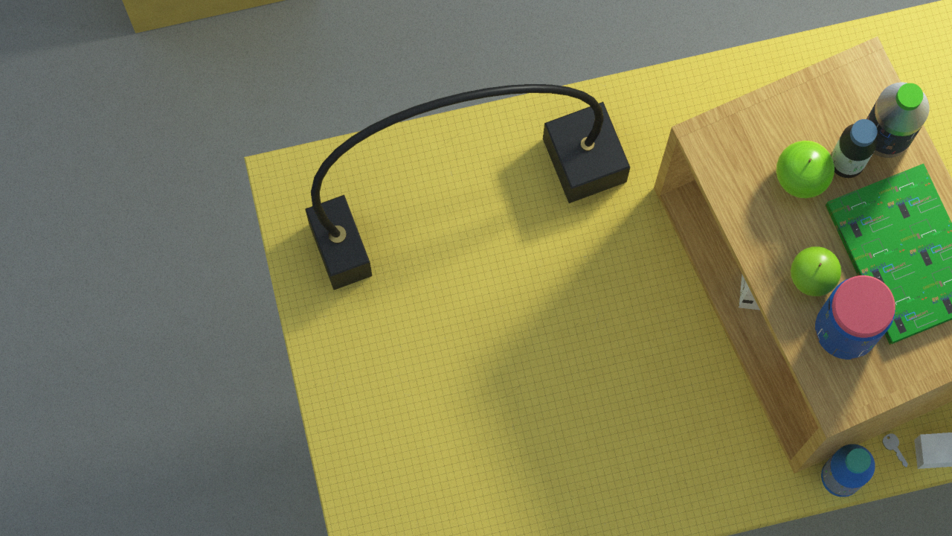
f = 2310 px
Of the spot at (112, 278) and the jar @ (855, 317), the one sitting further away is the spot at (112, 278).
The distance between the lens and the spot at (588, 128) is 3.06 m.
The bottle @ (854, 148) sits 2.74 m from the camera.
